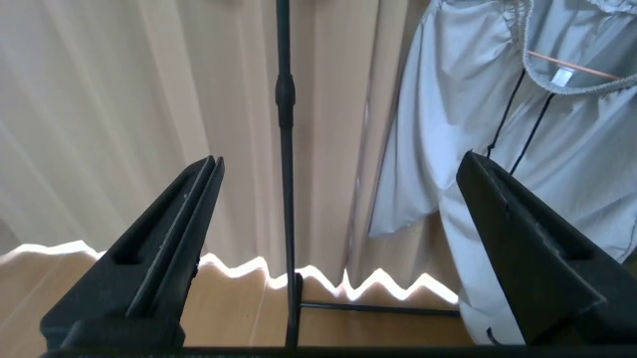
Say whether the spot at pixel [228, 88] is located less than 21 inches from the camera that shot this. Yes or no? No.
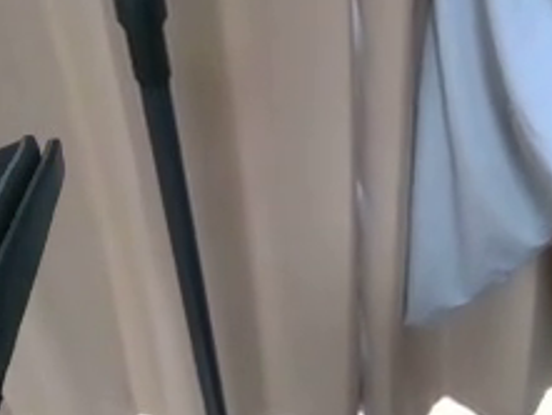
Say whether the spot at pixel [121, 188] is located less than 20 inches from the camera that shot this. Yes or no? No.
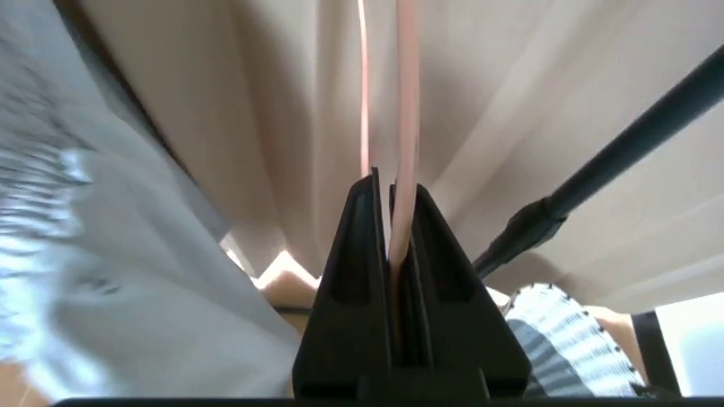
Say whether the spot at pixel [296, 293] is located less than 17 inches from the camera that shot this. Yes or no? No.
